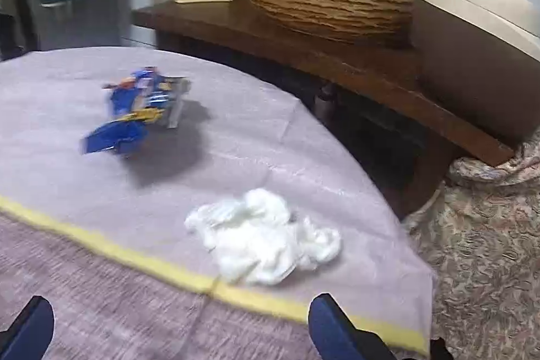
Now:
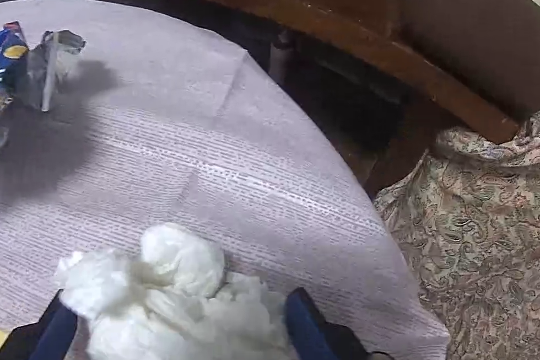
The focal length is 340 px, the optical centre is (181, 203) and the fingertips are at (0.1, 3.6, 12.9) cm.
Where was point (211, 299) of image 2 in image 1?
[286, 225]
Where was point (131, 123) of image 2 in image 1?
[224, 141]
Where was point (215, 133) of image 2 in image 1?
[280, 149]
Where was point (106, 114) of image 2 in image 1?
[208, 135]
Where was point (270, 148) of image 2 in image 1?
[317, 160]
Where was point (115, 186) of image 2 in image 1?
[219, 176]
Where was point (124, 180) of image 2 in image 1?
[224, 173]
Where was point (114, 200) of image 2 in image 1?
[220, 183]
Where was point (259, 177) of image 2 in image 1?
[310, 176]
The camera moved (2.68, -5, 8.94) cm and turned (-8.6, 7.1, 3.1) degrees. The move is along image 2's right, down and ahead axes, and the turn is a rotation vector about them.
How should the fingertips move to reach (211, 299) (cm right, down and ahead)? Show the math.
Match in image 1: (286, 225)
Lens distortion: small
Without the rotation = (286, 225) rotated by (8.6, -7.1, -3.1) degrees = (241, 169)
Shift in y = 169 - 299 = -130 px
Pixels from centre = 169 - 203 = -34 px
Depth = (focal length · move down - pixels from centre · move ahead) / shift = (340 · (-5) - (-34) · 8.94) / (-130) = (-1700 - (-303.96)) / (-130) = -1396.04 / (-130) = 10.7 cm
Right of the camera = (x - centre x) · depth / focal length = (211 - 181) · 10.7 / 340 = 0.9 cm
Down from the camera = (y - centre y) · depth / focal length = (299 - 203) · 10.7 / 340 = 3.0 cm
From the fingertips = (right, down, depth) - fingertips = (0.9, 3.0, 10.7) - (0.1, 3.6, 12.9) = (0.8, -0.6, -2.2) cm
If I closed now, would that point be between the fingertips? maybe
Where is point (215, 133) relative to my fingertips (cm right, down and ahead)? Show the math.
Match in image 1: (280, 149)
Lens distortion: small
Without the rotation = (280, 149) rotated by (8.6, -7.1, -3.1) degrees = (234, 93)
Shift in y = 93 - 133 = -40 px
Pixels from centre = 93 - 203 = -110 px
Depth = (focal length · move down - pixels from centre · move ahead) / shift = (340 · (-5) - (-110) · 8.94) / (-40) = (-1700 - (-983.4)) / (-40) = -716.6 / (-40) = 17.9 cm
Right of the camera ≈ 1.9 cm
Down from the camera ≈ -3.8 cm
From the fingertips = (right, down, depth) - fingertips = (1.9, -3.8, 17.9) - (0.1, 3.6, 12.9) = (1.8, -7.4, 5.0) cm
If I closed now, would that point be between the fingertips? no
